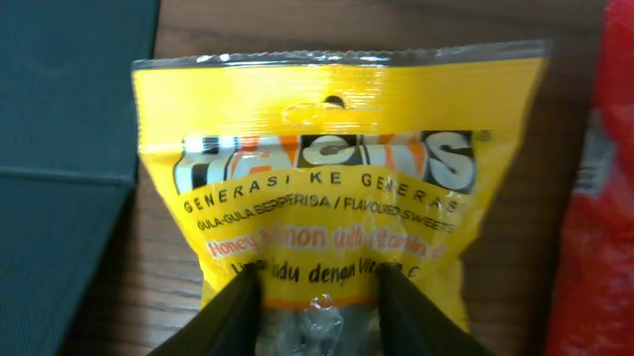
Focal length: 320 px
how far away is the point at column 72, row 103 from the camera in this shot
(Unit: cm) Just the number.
13.0
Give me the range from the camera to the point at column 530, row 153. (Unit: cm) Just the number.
11.7
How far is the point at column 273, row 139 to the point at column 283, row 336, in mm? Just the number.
55
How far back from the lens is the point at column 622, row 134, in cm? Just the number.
9.4
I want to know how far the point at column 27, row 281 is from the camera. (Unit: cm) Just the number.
10.5
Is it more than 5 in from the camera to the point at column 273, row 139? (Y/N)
N
